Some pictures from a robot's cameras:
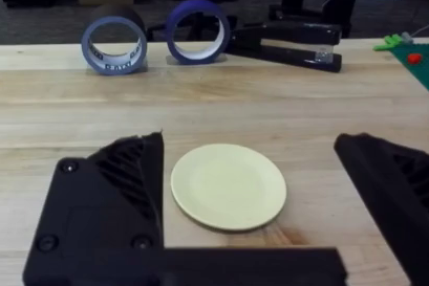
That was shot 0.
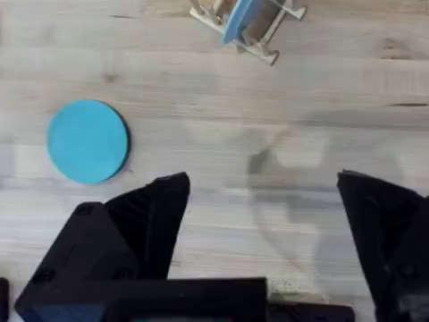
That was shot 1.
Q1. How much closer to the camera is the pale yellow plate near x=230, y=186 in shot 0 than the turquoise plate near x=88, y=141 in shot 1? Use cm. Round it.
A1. 6 centimeters

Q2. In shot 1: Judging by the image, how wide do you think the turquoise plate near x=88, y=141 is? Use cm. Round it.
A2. approximately 12 centimeters

